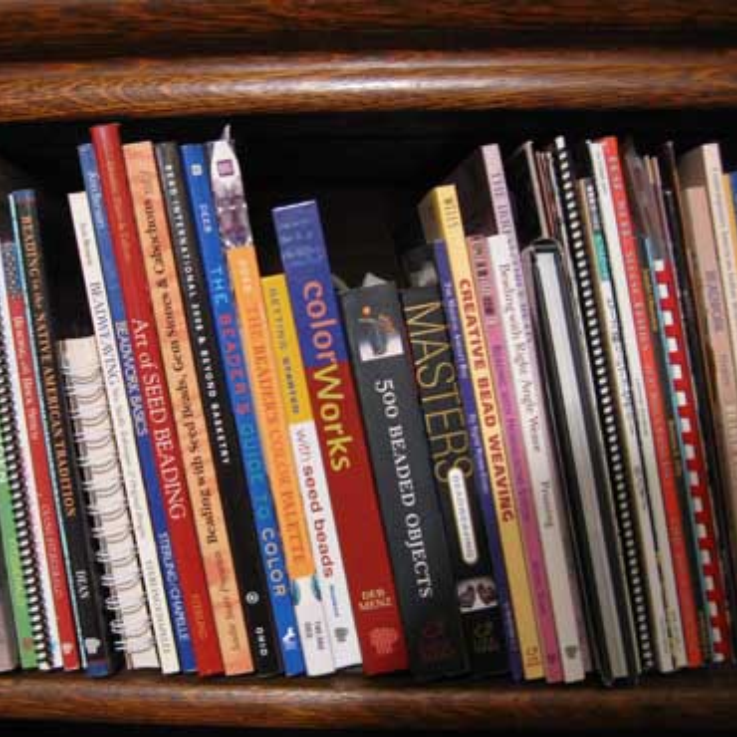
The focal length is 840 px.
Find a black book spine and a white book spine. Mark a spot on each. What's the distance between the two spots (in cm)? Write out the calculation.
Black book spine: at (220, 415), depth: about 43.6 cm
White book spine: at (646, 437), depth: about 43.3 cm
Gap across the image: about 22.0 cm
Depth gap = 43.6 - 43.3 = 0.3 cm
Total distance = sqrt(gap across the image^2 + depth gap^2) = sqrt(22.0^2 + 0.3^2) = 22.0 cm
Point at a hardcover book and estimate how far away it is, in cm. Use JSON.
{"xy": [341, 437], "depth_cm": 43.3}
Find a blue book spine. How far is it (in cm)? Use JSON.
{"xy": [242, 407], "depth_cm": 43.6}
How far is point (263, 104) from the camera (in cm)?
42.9
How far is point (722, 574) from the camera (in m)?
0.44
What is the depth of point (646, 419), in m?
0.43
